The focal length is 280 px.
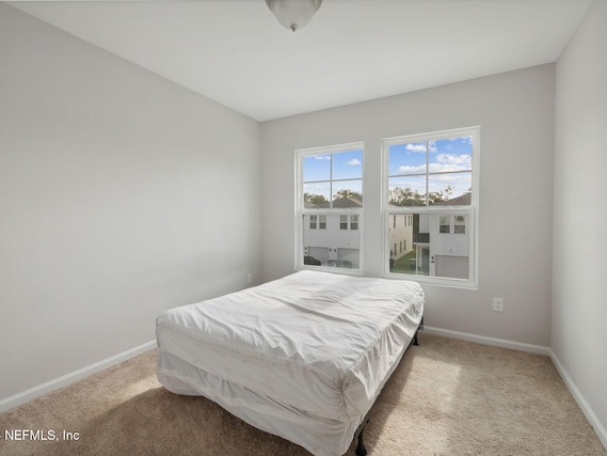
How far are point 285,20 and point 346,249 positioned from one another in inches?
97.8

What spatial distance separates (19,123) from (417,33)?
2.79 m

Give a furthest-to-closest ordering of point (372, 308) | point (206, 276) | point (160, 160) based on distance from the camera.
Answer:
point (206, 276)
point (160, 160)
point (372, 308)

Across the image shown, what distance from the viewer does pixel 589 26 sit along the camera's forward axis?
1.80 meters

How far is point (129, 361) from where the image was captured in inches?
95.4

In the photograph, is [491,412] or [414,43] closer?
[491,412]

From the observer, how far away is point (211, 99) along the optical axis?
3232mm

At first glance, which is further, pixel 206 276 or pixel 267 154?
pixel 267 154

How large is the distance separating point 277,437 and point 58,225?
2054 mm

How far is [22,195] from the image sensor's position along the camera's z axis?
6.16 feet

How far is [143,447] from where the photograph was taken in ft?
4.82

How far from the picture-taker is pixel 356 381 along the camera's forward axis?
1.26 meters

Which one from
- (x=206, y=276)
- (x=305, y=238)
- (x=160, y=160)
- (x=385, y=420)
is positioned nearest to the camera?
(x=385, y=420)

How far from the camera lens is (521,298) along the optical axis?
8.46 ft

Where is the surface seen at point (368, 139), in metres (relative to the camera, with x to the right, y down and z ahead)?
(0.74, -1.02, 3.26)

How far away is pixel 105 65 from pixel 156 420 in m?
2.63

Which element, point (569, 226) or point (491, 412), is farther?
point (569, 226)

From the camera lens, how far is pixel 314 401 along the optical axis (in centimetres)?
127

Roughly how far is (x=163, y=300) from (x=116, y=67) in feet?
6.88

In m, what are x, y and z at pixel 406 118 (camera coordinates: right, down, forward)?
(1.10, -1.17, 3.03)

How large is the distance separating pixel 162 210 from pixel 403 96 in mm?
2751

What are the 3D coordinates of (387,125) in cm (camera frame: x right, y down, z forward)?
(93, -113, 314)

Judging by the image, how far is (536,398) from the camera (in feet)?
6.23
